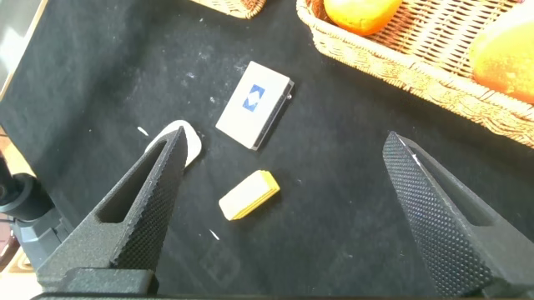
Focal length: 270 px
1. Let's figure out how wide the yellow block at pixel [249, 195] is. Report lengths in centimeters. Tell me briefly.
Edge to edge, the yellow block at pixel [249, 195] spans 3.5 cm.
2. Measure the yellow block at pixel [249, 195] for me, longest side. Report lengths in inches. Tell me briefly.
In real life, the yellow block at pixel [249, 195] is about 2.8 in long.
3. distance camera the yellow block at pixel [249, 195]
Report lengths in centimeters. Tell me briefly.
The estimated depth of the yellow block at pixel [249, 195] from the camera is 30.9 cm.
